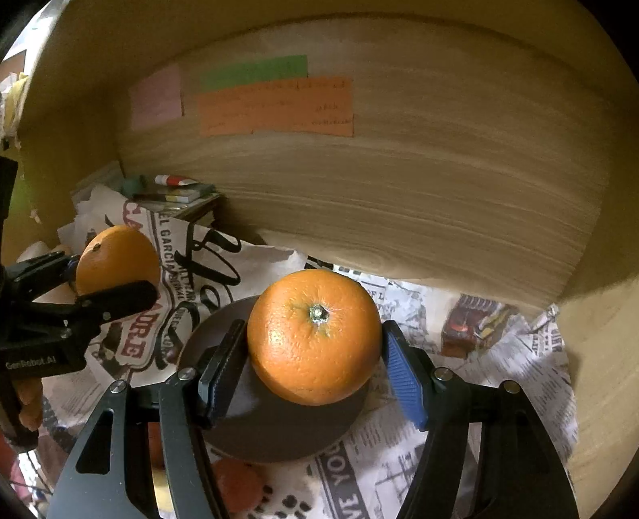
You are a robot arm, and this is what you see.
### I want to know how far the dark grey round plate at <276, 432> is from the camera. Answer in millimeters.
About 171 millimeters.

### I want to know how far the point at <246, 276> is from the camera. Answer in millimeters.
About 301 millimeters.

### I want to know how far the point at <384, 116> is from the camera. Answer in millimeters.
About 205 millimeters.

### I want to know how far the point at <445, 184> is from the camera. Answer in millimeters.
About 222 millimeters.

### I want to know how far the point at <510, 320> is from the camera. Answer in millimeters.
About 262 millimeters.

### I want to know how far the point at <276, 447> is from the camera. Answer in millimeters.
About 157 millimeters.

